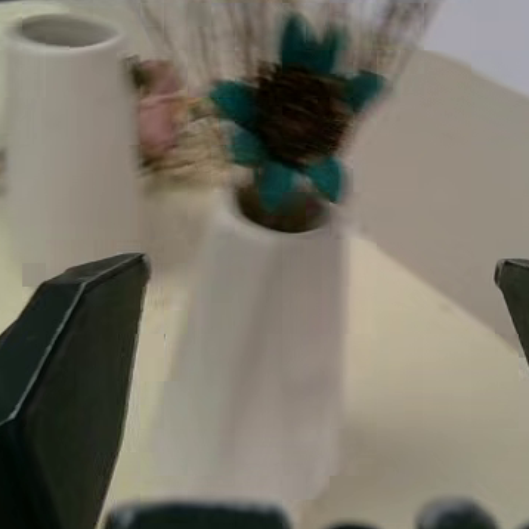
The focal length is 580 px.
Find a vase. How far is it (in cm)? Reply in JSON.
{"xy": [260, 350], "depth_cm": 19.2}
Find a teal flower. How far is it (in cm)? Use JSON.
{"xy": [300, 113], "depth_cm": 16.2}
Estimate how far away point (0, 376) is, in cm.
6.2
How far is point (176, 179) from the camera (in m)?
0.47
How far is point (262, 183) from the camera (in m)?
0.17
